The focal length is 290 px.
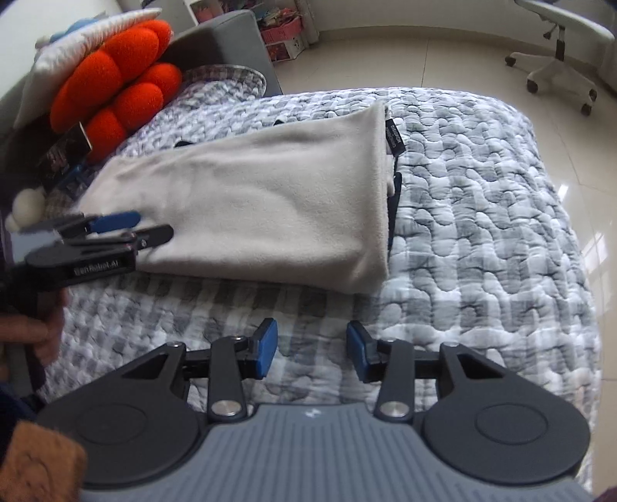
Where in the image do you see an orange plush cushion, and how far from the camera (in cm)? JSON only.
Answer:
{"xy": [116, 89], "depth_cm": 44.0}

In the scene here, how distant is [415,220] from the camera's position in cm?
19.6

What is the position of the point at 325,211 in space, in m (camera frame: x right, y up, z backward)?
(0.010, 0.030, -0.189)

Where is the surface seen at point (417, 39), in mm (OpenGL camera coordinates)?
(703, 1424, -1387)

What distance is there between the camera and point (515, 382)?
2.19 inches

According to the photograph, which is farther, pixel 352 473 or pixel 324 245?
pixel 324 245

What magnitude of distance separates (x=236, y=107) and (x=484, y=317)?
1.408ft

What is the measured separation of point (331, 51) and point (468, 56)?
2.840ft

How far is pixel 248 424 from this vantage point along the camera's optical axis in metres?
0.052

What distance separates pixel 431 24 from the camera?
50.91 inches

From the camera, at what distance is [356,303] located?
0.578 ft

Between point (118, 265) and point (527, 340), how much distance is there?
0.889 feet

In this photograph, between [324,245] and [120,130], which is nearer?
[324,245]

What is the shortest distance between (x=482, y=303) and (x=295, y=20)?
203.7 centimetres

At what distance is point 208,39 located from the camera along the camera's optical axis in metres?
0.499

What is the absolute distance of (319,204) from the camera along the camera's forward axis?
19.4 centimetres

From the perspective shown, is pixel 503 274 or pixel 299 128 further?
pixel 299 128

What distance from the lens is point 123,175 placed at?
1.061ft
